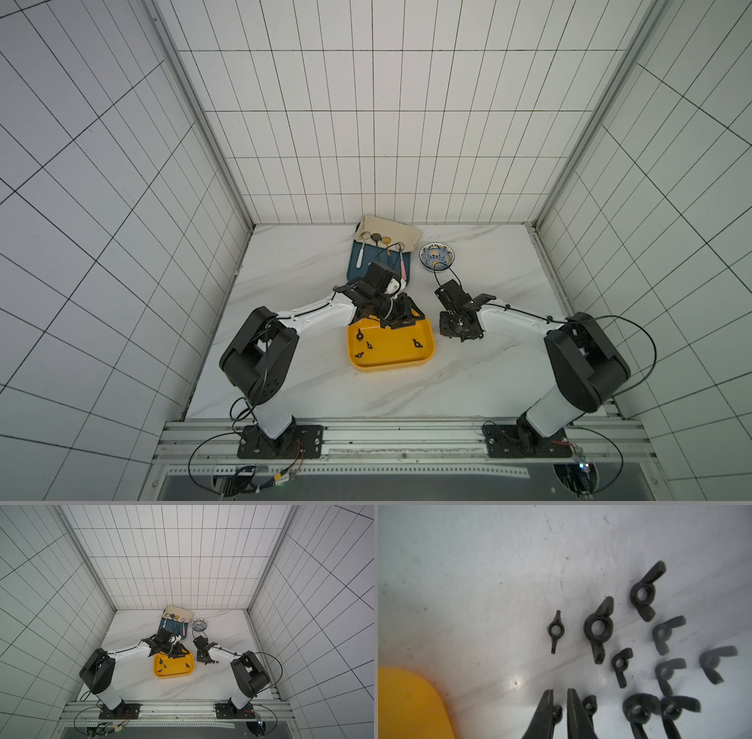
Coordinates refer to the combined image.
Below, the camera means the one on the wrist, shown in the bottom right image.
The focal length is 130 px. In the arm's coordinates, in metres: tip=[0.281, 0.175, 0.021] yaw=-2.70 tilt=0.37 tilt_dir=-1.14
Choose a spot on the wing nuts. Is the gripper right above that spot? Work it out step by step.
Wing nuts: at (599, 628)
Where the gripper would land: (562, 689)
Error right in the picture ≈ 0.026 m
Error up in the picture ≈ 0.046 m
Picture right, in the arm's axes = (cos(yaw), sin(yaw)) = (cos(-2.70), sin(-2.70)) = (-0.904, -0.427)
Picture up, in the arm's axes = (-sin(yaw), cos(yaw)) = (0.427, -0.904)
Move = error right × picture right + error up × picture up = 0.026 × (-0.904, -0.427) + 0.046 × (0.427, -0.904) = (-0.004, -0.053) m
Target = tip + move = (0.281, 0.175) + (-0.004, -0.053) = (0.277, 0.122) m
Length of the move = √((-0.004)² + (-0.053)²) = 0.053 m
Lined up (within 0.02 m)? 0.053 ≥ 0.02, so no
